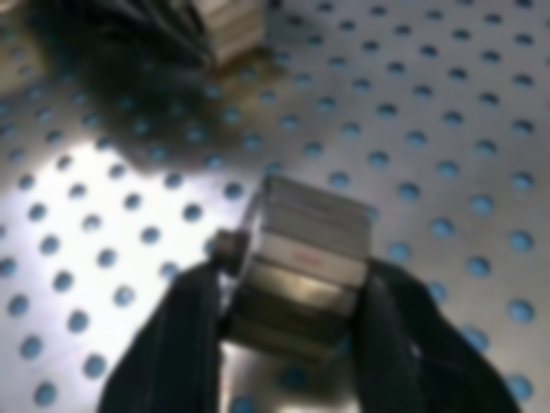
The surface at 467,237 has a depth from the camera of 0.14 m.
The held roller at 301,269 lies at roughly 0.09 m from the camera.
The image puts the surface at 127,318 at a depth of 0.13 m.
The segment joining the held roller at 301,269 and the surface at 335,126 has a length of 0.09 m.
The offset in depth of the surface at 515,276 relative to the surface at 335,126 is -0.03 m.
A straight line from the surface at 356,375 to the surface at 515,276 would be 0.07 m long.
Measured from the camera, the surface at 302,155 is 0.16 m away.
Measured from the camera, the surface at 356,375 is 0.09 m away.
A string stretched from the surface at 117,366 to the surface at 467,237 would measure 0.11 m.
